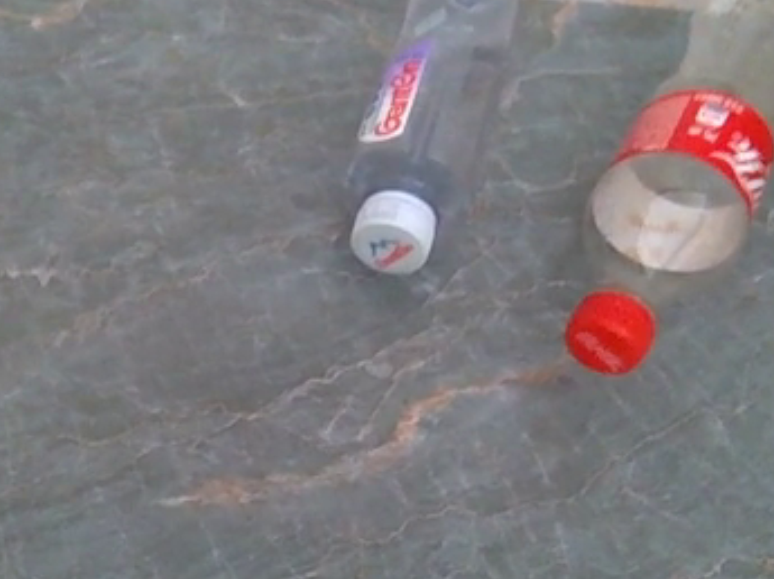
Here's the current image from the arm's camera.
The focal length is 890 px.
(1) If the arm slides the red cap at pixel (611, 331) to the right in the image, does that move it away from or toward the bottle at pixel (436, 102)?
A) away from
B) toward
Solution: A) away from
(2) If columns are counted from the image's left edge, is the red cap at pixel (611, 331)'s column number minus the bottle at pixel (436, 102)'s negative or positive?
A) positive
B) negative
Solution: A) positive
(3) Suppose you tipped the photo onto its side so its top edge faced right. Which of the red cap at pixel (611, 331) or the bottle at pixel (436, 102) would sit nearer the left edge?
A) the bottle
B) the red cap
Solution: B) the red cap
